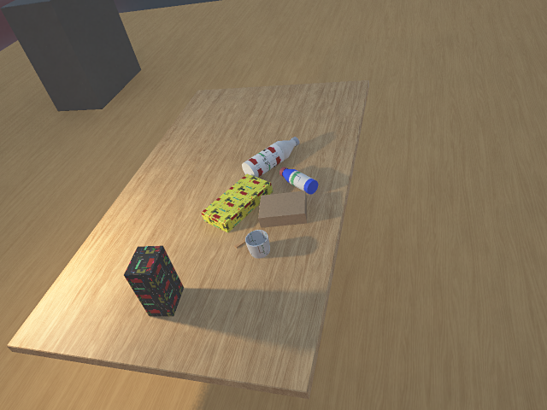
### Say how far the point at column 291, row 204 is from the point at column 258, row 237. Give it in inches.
5.4 in

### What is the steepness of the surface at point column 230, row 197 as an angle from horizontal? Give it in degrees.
0°

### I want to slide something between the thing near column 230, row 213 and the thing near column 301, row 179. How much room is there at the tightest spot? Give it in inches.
1.9 in

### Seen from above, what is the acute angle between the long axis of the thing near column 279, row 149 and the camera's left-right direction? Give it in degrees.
40°

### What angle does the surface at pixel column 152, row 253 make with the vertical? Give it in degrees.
90°

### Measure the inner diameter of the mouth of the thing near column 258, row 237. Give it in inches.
2.2 in

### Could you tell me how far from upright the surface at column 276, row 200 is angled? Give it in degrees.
90°

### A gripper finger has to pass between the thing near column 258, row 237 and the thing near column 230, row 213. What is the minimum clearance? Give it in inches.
3.9 in

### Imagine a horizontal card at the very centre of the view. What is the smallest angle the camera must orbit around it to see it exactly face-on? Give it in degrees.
50°

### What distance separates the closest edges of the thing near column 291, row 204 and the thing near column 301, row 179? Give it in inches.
0.6 in

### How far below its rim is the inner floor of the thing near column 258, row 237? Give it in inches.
1.7 in

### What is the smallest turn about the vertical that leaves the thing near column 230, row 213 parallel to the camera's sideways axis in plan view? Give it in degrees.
50°

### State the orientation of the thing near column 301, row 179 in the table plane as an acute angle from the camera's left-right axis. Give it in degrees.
50°

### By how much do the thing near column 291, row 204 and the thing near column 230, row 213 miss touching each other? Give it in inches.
0.5 in

